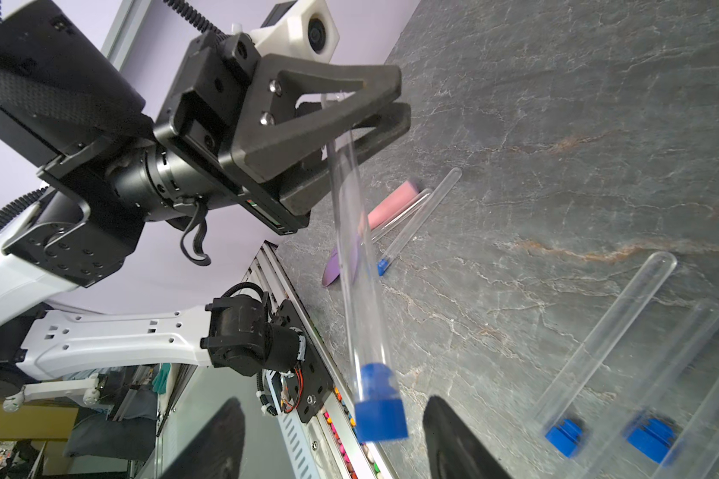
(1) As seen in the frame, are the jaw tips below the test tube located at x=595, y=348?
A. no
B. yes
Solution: B
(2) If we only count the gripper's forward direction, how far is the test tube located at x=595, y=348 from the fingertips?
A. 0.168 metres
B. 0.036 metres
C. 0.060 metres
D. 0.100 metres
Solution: D
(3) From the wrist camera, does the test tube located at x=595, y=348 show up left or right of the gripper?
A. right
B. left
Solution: A
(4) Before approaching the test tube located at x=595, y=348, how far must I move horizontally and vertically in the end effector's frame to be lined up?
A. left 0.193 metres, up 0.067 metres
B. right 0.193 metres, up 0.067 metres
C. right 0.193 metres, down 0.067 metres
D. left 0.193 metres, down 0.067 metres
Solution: C
